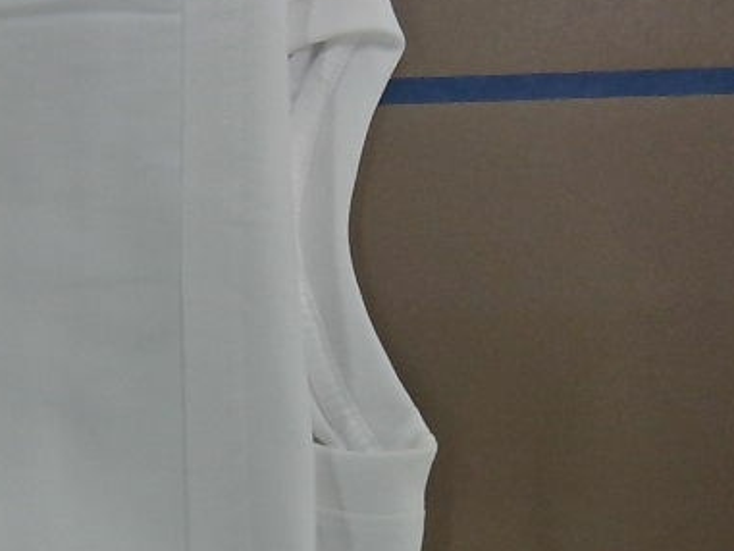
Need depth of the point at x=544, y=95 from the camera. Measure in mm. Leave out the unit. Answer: 319
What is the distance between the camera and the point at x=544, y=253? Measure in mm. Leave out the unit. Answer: 307
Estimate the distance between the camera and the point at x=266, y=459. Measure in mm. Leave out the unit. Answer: 292
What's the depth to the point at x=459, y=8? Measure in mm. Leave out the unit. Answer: 327
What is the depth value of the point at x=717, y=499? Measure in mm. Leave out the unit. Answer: 287
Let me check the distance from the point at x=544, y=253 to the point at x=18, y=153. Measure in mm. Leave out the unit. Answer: 188
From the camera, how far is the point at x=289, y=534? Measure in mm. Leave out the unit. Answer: 286
